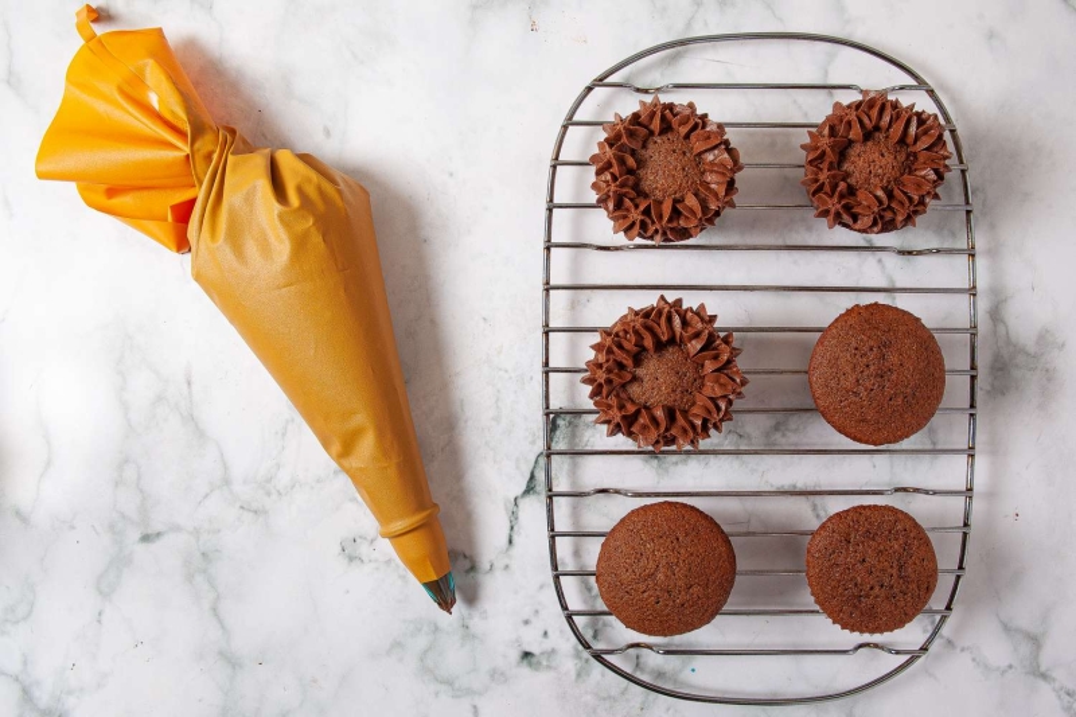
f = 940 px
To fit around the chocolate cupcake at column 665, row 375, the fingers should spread 7.0cm.
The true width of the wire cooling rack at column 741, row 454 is 21.8cm.
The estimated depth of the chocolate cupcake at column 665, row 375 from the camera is 42.4cm.
